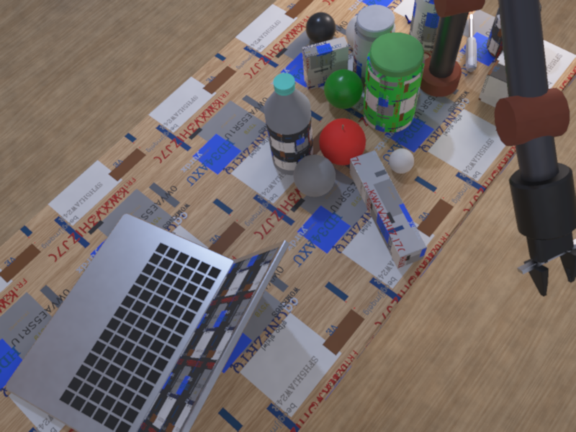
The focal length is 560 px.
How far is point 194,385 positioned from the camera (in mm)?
645

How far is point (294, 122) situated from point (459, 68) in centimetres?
34.5

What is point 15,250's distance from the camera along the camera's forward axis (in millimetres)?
903

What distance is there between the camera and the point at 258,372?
0.78 metres

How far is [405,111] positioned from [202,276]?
415 mm

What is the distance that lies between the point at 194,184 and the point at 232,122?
0.457 ft

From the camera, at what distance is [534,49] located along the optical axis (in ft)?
1.98

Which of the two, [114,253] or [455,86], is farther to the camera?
[455,86]

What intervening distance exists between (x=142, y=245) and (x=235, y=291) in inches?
8.47

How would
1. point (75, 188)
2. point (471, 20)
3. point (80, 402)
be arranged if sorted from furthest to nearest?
point (471, 20) > point (75, 188) > point (80, 402)

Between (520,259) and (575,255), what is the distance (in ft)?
3.70

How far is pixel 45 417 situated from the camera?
777 millimetres

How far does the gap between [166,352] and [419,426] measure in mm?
997

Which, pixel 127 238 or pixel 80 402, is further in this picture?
pixel 127 238

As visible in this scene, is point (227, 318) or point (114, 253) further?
point (114, 253)

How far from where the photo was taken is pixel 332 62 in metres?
0.96

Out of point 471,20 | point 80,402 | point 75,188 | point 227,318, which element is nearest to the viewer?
point 227,318

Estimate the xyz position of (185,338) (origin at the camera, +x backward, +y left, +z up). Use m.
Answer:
(-0.802, 0.147, -0.176)

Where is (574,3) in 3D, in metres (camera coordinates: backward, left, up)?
(-2.224, -1.137, 0.842)

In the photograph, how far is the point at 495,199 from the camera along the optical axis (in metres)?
1.85

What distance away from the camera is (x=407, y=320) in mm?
1683

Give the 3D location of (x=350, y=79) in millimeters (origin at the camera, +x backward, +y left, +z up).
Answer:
(-933, -104, 227)

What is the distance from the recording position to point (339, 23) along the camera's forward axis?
42.61 inches
